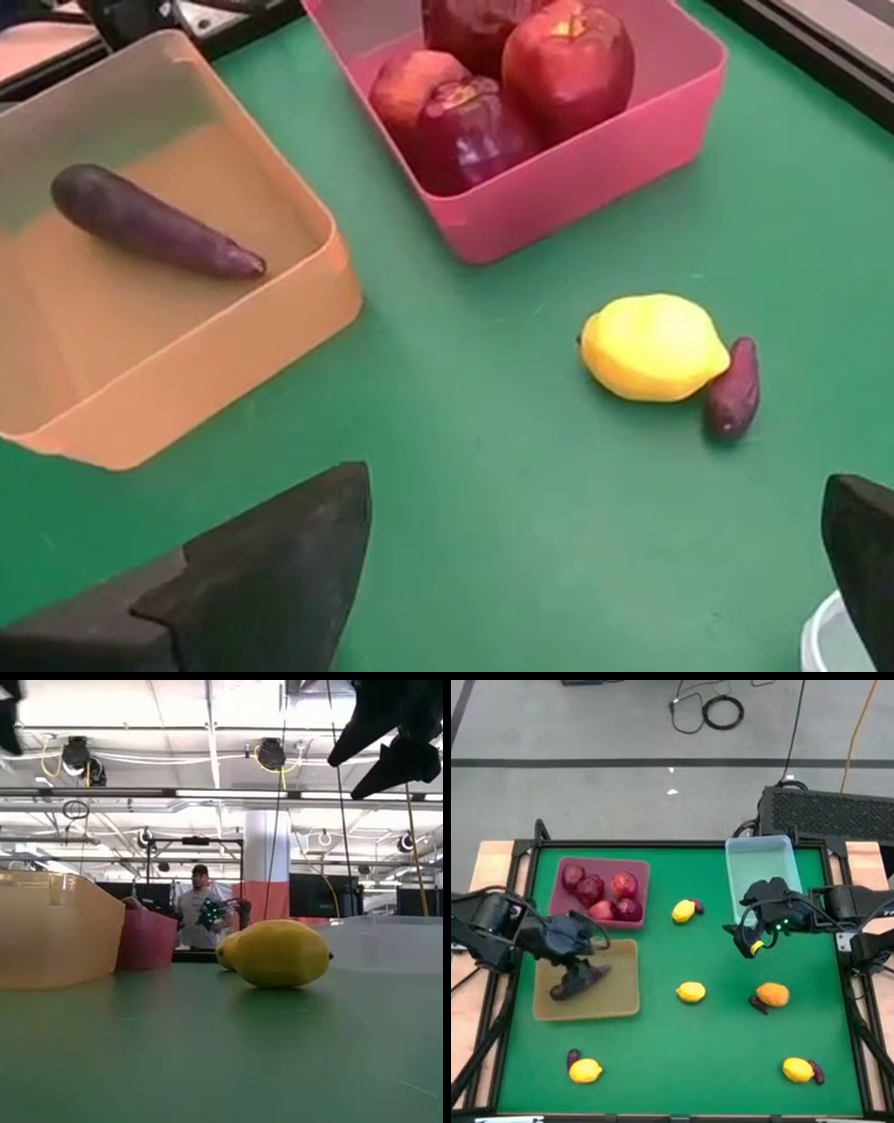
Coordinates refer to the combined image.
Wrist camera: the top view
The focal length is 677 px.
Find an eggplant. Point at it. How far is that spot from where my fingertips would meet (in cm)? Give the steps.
Where the fingertips would meet: pixel (607, 493), depth ≈ 10.9 cm
Eggplant: pixel (731, 389), depth ≈ 31.8 cm
Forward = object depth - fingertip depth = 31.8 - 10.9 = 20.9 cm
Right of the fingertips ≈ 7.8 cm
Down from the fingertips ≈ -1.3 cm
Straight-line distance = √(forward² + right² + down²) = √(20.9² + 7.8² + (-1.3)²) = 22.3 cm
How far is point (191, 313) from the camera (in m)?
0.413
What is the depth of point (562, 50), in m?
0.362
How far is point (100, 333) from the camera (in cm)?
41.4
